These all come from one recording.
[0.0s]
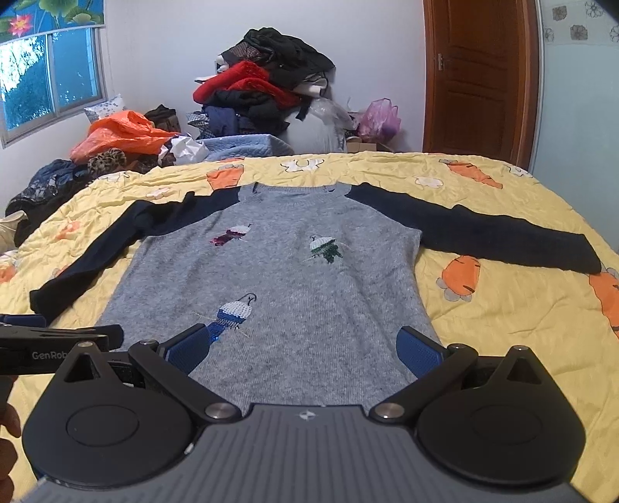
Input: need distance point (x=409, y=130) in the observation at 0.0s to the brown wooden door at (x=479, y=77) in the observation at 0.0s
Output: roughly 0.80 m
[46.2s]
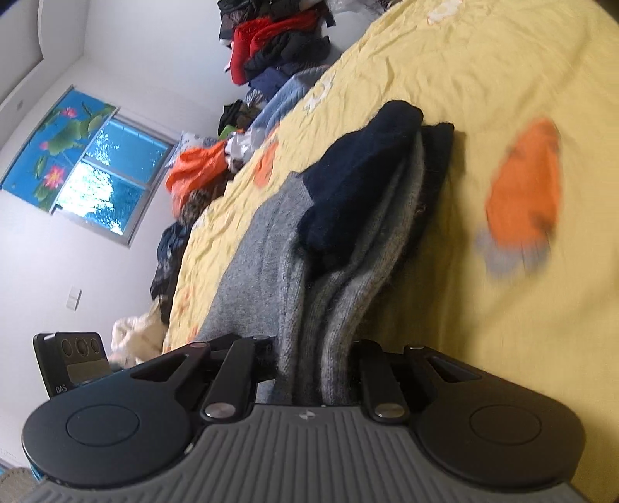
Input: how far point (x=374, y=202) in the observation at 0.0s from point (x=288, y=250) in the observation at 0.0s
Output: roughly 0.19 m
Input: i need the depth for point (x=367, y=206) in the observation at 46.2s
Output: roughly 0.12 m
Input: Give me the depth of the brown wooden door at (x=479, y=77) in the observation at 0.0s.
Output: roughly 1.65 m
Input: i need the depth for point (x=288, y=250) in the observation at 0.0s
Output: roughly 0.37 m
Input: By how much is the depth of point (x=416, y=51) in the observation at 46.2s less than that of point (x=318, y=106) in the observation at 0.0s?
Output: 1.52 m
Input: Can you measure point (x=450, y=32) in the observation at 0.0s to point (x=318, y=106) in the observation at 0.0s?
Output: roughly 1.28 m
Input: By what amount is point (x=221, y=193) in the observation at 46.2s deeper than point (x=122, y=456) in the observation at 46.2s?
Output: roughly 0.97 m
